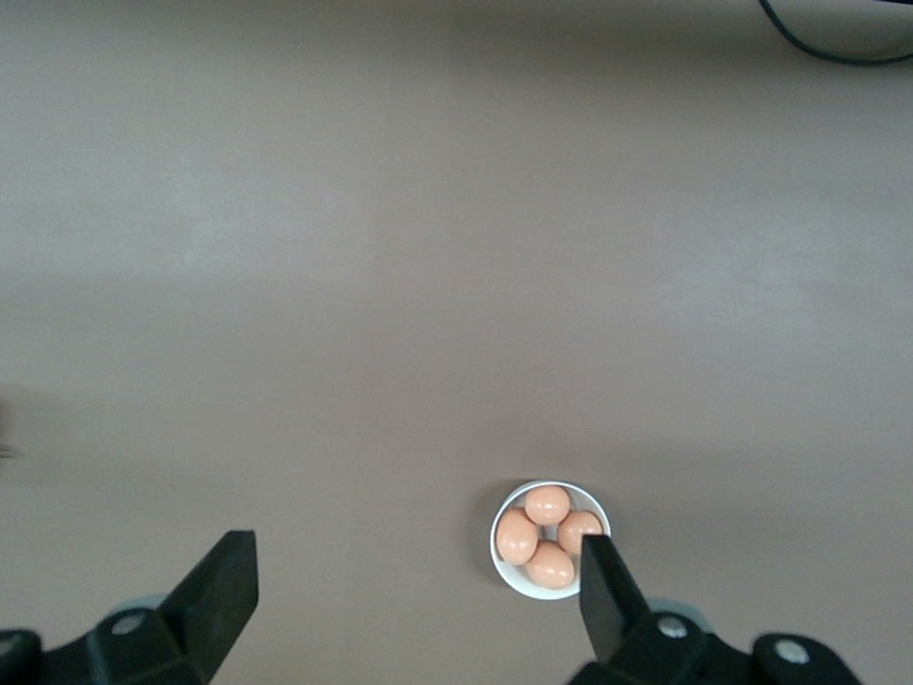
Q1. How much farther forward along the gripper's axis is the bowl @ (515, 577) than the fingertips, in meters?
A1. approx. 0.354 m

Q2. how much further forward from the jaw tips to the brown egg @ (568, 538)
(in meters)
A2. approx. 0.347 m

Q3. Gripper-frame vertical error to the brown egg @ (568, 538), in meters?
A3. down 0.168 m

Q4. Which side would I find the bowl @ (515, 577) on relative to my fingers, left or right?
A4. right

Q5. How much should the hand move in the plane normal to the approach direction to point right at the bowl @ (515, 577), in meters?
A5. right 0.069 m / down 0.211 m

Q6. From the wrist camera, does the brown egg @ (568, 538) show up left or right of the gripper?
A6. right

